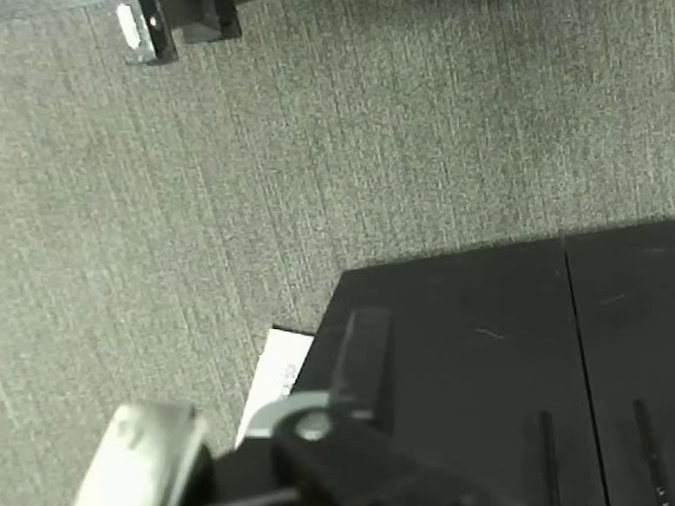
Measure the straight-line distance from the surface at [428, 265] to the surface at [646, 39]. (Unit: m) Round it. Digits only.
0.43
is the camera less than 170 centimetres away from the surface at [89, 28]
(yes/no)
Yes.
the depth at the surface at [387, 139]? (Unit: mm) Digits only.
1246
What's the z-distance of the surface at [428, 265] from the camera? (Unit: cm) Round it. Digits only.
120
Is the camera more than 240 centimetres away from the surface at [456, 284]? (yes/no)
No.
